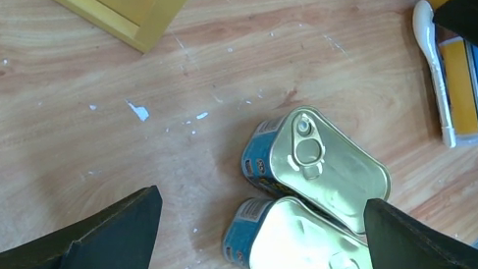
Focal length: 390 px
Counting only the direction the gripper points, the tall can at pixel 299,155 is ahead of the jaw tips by 76 millimeters.
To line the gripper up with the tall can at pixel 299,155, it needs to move 23 millimeters to the right.
